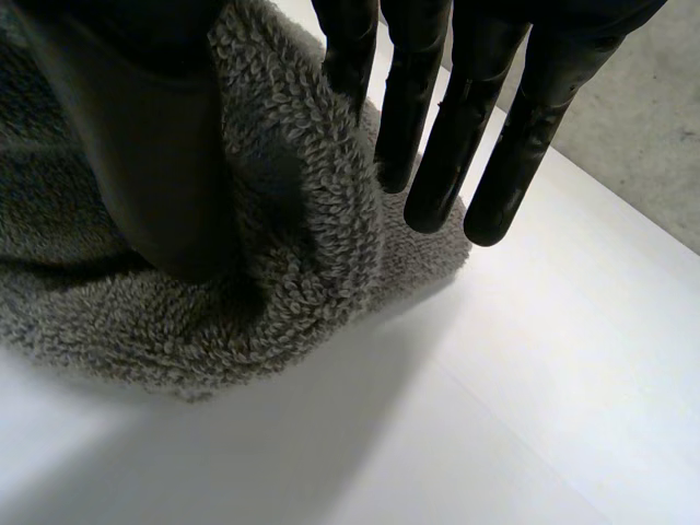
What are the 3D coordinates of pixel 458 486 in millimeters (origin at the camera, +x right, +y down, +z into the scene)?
(51, 103, 194)

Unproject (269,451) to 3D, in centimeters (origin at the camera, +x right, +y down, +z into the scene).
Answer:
(-3.1, 7.9, 17.6)

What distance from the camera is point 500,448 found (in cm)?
21.4

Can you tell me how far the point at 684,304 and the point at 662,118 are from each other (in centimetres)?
27.5

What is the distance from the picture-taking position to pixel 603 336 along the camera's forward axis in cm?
31.1

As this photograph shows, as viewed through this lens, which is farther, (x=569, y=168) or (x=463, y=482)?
(x=569, y=168)

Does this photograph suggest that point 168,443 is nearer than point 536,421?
Yes

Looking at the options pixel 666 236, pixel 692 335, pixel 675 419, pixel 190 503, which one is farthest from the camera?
pixel 666 236

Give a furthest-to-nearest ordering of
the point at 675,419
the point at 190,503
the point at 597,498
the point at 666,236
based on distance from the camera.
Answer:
the point at 666,236
the point at 675,419
the point at 597,498
the point at 190,503

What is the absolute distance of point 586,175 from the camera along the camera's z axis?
605 millimetres

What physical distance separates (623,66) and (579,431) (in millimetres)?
529

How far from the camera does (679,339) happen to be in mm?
365

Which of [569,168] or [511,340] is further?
[569,168]

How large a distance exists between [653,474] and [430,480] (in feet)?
0.49

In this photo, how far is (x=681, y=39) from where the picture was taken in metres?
0.52

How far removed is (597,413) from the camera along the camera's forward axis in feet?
0.84

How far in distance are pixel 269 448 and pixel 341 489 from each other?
34 mm

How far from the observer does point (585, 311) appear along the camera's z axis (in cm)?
32.0

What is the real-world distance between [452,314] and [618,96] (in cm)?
50.6

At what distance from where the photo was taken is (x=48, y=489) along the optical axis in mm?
145

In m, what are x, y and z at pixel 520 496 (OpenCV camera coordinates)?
(0.083, 0.113, 0.203)

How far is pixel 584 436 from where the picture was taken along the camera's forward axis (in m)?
0.24
